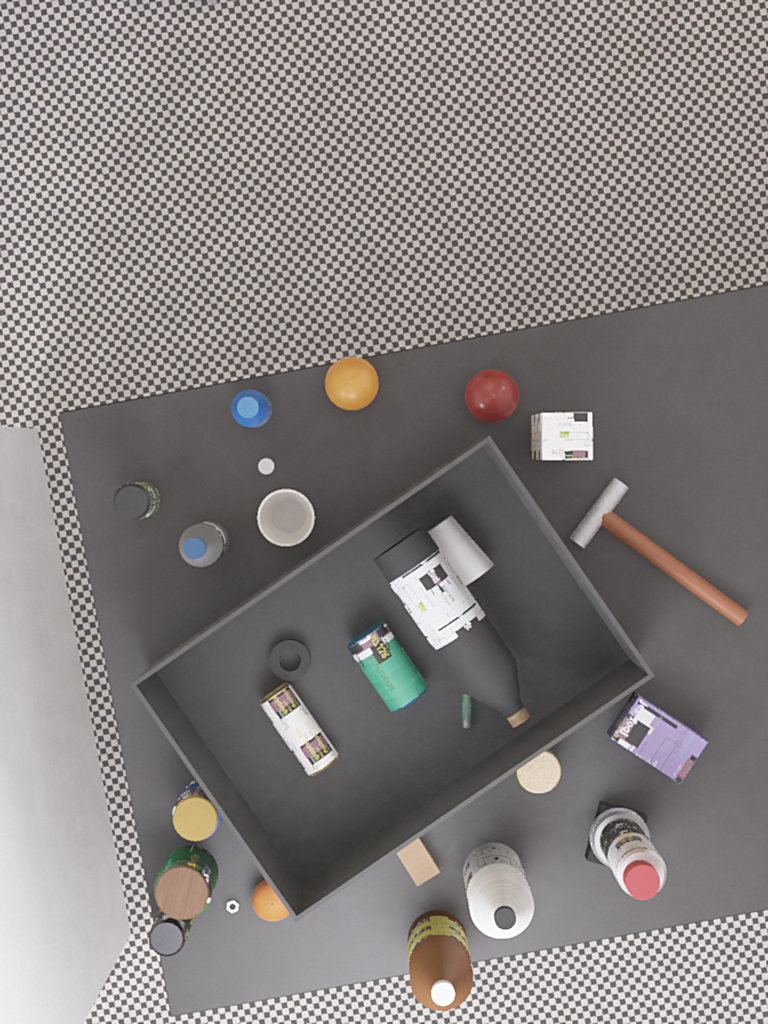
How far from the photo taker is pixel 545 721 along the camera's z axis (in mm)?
3010

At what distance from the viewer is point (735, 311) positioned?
119.44 inches

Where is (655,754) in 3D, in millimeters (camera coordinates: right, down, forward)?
(394, 352, 2987)

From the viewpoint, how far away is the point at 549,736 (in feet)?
9.435

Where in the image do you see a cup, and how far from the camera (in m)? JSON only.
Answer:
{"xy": [285, 517], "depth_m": 3.038}

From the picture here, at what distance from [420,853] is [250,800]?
263 mm

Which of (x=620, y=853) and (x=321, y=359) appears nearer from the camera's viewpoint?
(x=620, y=853)

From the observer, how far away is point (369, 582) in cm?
304.2

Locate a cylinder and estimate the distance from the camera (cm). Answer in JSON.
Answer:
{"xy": [641, 879], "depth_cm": 270.2}

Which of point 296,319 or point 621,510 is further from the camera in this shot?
point 296,319

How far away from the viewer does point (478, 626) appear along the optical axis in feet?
9.566

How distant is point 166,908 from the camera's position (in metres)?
2.913

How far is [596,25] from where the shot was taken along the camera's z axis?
370.7 cm

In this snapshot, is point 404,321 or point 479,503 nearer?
point 479,503

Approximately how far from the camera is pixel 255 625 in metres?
3.044

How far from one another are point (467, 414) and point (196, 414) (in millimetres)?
400

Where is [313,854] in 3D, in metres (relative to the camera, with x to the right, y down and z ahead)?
(-0.104, 0.508, 3.054)

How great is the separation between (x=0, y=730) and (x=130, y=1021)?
102.7 centimetres

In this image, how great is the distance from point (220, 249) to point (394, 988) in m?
1.379
